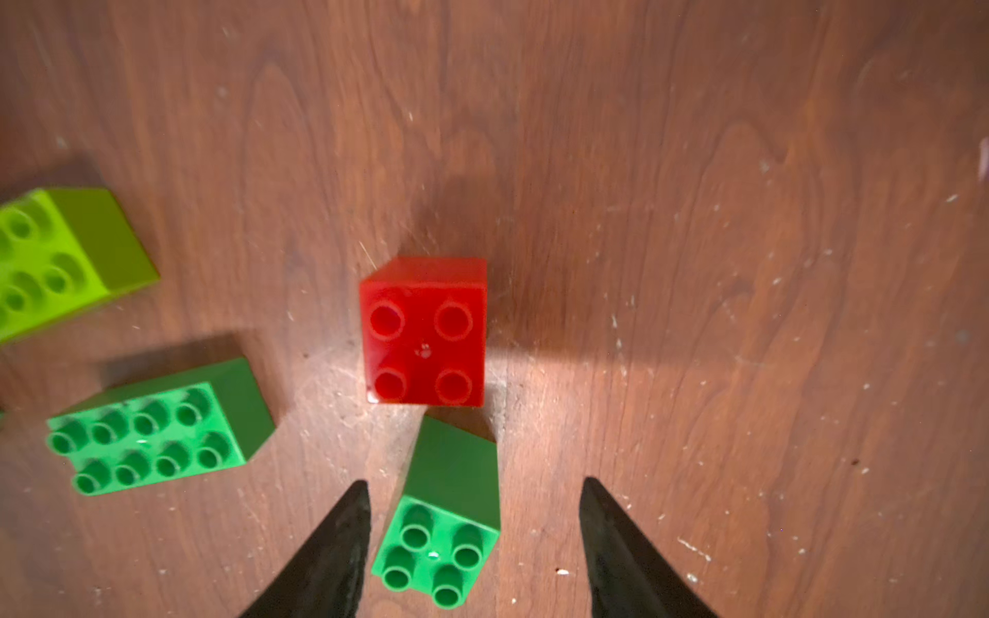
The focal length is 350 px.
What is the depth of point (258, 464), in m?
0.14
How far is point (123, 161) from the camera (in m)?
0.12
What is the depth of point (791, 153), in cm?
11.3
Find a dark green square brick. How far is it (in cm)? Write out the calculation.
Position in the image: (444, 527)
Edges: (400, 500), (500, 534)
Apparent span = sqrt((500 - 400)^2 + (534 - 500)^2) = 106 px
Real span: about 3.1 cm
Distance = focal length * real span / apparent span = 350 * 3.1 / 106 = 10.2 cm
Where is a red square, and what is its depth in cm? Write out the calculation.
Position in the image: (425, 332)
Edges: (361, 329), (486, 333)
Apparent span = sqrt((486 - 361)^2 + (333 - 329)^2) = 125 px
Real span: about 3.1 cm
Distance = focal length * real span / apparent span = 350 * 3.1 / 125 = 8.7 cm
